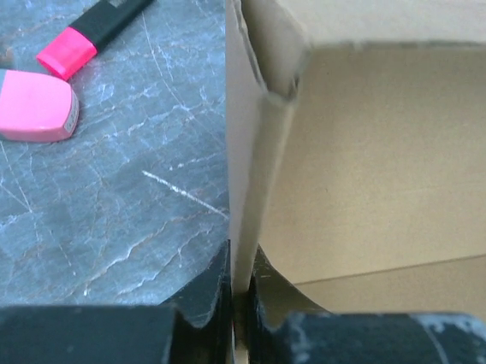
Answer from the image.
The approach depth from the fingertips to the pink highlighter at (89, 33) is about 0.165 meters.
For the fingers to line up with the pink eraser at (27, 105), the hand should shift 0.137 meters to the left.
The forward offset of the pink eraser at (27, 105) from the gripper's fingertips along the gripper's pointing direction is 0.105 meters.
For alignment with the pink highlighter at (89, 33), the direction of travel is left.
